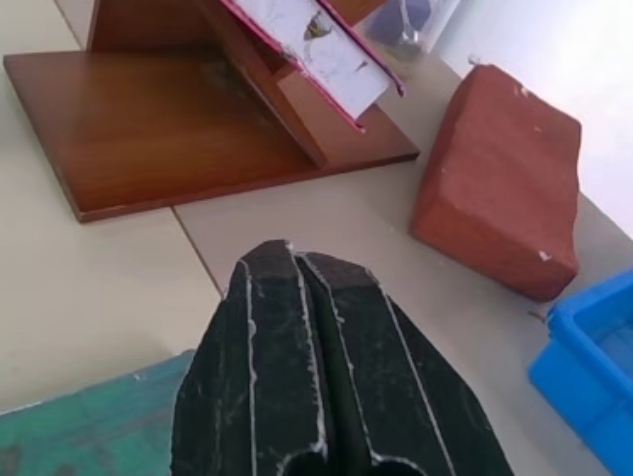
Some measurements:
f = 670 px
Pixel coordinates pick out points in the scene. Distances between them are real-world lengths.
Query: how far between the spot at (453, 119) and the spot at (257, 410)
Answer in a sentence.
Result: Measured in 3D, the distance from the spot at (453, 119) to the spot at (257, 410) is 0.537m.
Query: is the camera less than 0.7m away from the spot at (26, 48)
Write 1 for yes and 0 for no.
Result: 1
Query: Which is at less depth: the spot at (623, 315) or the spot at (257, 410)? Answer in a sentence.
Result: Of the spot at (623, 315) and the spot at (257, 410), the camera is closer to the spot at (257, 410).
